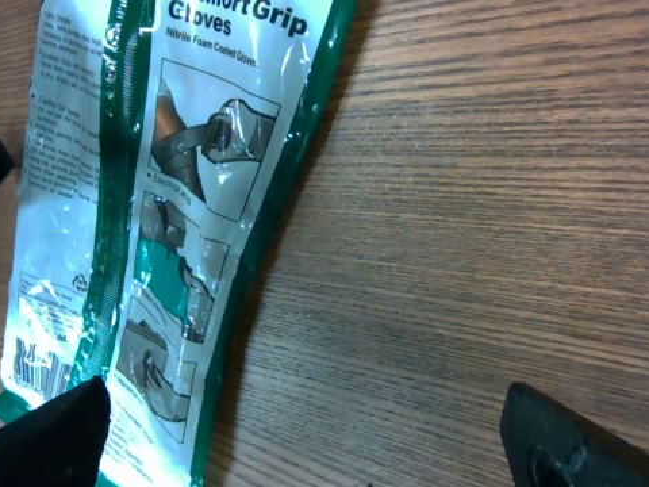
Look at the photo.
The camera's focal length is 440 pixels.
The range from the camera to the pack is one hundred forty-three millimetres.
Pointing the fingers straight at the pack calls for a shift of forty-one millimetres left and fifty-nine millimetres up.
